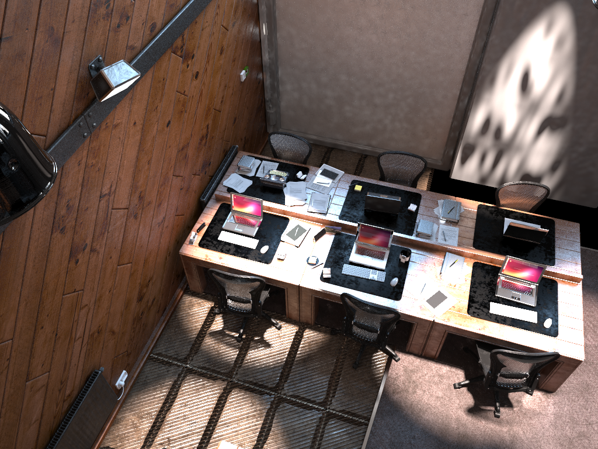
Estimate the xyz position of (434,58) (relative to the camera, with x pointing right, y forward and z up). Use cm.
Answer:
(165, 631, 202)

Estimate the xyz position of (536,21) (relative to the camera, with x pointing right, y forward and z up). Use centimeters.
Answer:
(244, 531, 208)

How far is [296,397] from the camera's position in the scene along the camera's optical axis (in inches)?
208

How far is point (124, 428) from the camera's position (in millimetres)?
5098

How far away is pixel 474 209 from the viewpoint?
5.96 metres

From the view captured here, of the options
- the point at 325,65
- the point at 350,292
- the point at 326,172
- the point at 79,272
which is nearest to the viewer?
the point at 79,272

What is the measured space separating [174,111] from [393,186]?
8.83ft

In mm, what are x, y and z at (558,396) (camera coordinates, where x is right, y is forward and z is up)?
(2640, 5268, -1743)

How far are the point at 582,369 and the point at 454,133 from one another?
3247mm

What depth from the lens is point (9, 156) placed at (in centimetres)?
168

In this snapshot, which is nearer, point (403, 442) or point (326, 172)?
point (403, 442)

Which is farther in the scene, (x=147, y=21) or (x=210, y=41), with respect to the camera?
(x=210, y=41)

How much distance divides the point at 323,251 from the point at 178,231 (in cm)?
161

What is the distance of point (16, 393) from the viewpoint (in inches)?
147

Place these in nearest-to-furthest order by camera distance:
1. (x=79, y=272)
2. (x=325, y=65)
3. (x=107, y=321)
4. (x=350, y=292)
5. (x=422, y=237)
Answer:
(x=79, y=272), (x=107, y=321), (x=350, y=292), (x=422, y=237), (x=325, y=65)

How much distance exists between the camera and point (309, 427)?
200 inches

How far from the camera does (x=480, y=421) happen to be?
5.10 meters

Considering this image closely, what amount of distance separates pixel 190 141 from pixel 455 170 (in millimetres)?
3622

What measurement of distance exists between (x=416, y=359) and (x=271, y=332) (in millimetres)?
1604

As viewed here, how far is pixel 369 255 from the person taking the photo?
5.47 m

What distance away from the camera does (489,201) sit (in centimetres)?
705

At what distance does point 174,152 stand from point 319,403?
2.93m
